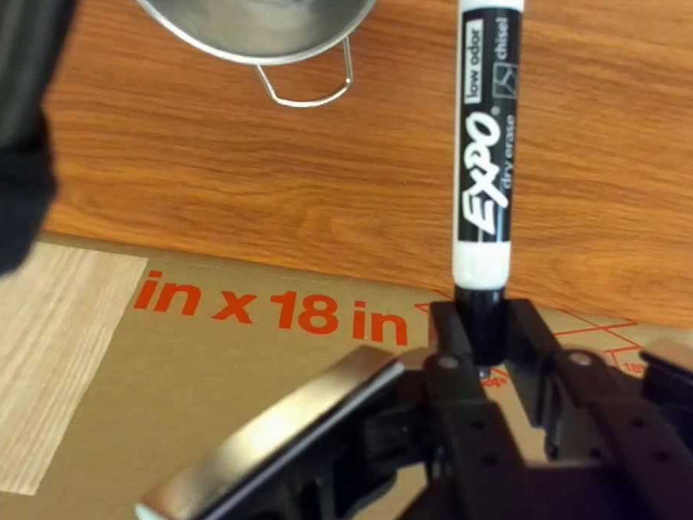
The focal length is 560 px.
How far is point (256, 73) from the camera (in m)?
0.268
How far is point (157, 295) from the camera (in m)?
0.317
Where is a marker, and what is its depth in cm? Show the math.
Pixel: (491, 203)
Opposite edges: (454, 179), (512, 182)
Span in pixels = sqrt((512 - 454)^2 + (182 - 179)^2) = 58 px
Physical span: about 1.6 cm
Distance = focal length * physical span / span in pixels = 560 * 1.6 / 58 = 15.4 cm
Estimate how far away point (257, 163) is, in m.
0.300
